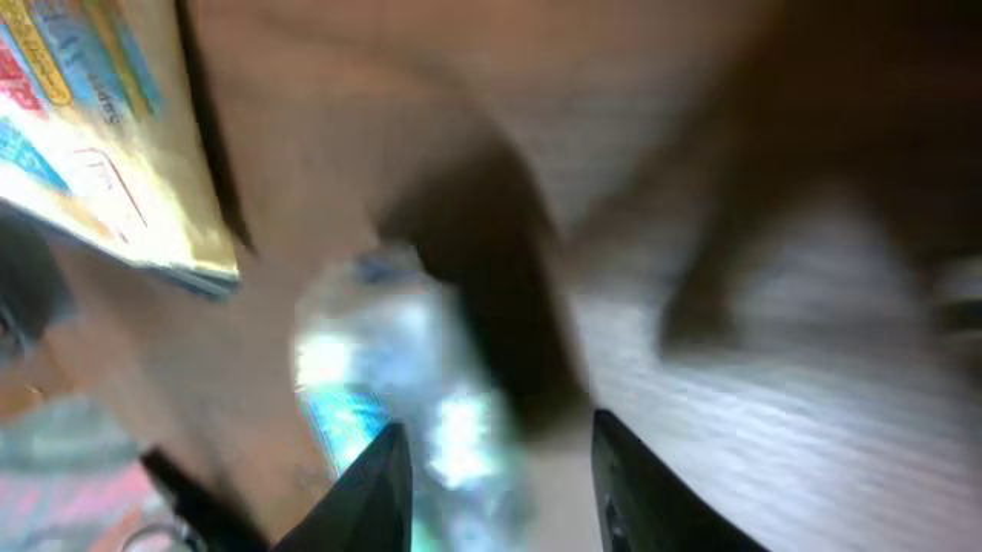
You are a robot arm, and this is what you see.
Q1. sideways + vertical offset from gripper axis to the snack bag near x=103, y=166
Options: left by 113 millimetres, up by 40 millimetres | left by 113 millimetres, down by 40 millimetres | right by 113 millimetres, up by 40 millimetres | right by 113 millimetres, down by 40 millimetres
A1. left by 113 millimetres, up by 40 millimetres

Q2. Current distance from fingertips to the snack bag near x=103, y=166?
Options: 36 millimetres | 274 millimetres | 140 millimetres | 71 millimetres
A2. 140 millimetres

